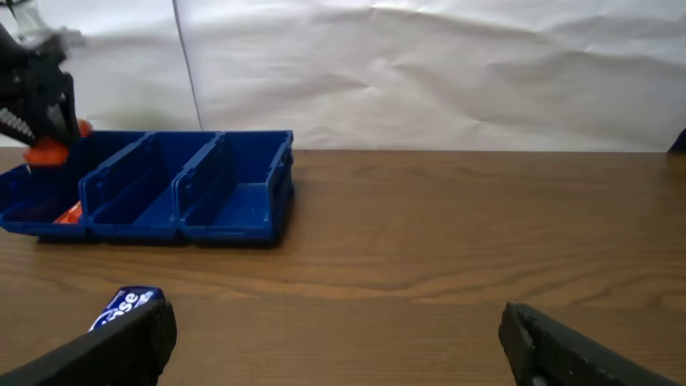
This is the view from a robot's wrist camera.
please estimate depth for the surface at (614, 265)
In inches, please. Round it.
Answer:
14
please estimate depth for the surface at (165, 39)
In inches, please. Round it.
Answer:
21
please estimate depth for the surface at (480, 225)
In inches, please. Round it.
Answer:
16
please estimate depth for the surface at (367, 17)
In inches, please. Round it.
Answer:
19
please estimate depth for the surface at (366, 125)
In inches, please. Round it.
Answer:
23
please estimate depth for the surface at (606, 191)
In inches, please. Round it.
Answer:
19
